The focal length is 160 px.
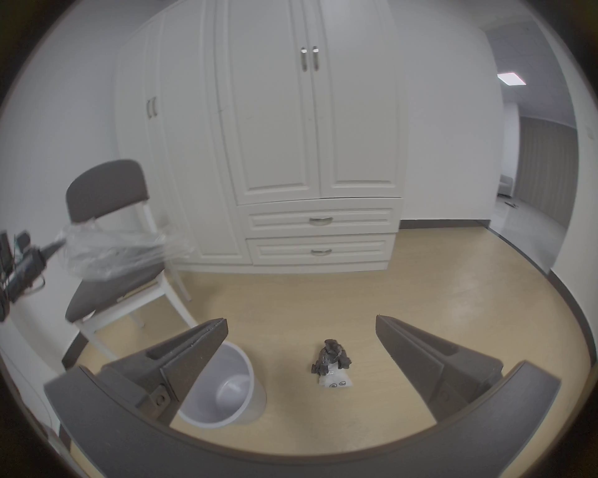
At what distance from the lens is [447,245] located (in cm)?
104.5

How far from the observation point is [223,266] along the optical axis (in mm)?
968

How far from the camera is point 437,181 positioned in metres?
1.089

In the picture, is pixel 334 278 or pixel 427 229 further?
pixel 427 229

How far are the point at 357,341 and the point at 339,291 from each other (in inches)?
11.13

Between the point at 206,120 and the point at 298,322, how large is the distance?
0.983 metres

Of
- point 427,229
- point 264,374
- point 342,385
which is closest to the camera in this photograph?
point 342,385

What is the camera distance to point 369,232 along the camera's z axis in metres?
0.767

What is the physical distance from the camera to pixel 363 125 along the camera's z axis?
1.784ft

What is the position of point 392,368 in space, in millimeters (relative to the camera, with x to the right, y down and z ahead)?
(334, 464, 431)

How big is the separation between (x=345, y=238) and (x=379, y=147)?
0.454 m

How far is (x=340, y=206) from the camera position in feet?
2.348

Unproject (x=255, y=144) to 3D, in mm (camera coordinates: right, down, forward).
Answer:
(-184, -397, 609)

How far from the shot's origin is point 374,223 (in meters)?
0.742

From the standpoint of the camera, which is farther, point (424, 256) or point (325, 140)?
point (424, 256)

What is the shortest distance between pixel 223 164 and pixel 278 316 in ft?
2.417

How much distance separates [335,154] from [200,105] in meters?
0.644

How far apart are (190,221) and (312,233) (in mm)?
688

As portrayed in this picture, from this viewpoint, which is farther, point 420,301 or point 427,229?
point 427,229

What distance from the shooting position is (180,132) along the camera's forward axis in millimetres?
568

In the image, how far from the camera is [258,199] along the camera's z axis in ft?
2.383

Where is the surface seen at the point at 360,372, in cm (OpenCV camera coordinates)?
(21.3, 46.7, 44.5)

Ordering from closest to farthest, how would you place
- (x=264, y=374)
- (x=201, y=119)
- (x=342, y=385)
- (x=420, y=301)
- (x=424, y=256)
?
1. (x=342, y=385)
2. (x=264, y=374)
3. (x=201, y=119)
4. (x=420, y=301)
5. (x=424, y=256)
